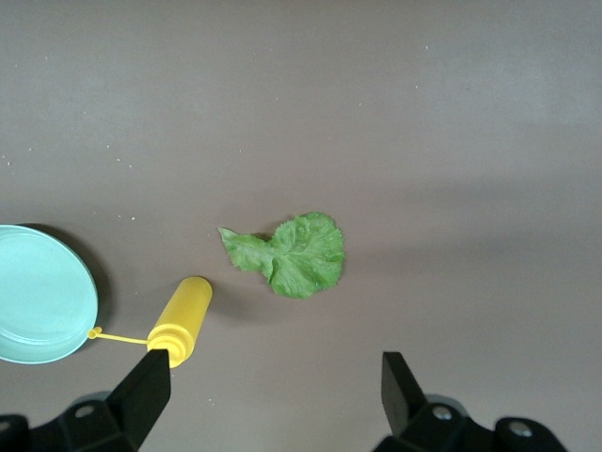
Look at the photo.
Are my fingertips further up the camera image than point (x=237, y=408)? Yes.
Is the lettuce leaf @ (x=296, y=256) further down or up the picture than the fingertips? Up.
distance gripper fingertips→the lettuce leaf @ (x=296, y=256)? About 0.322 meters.
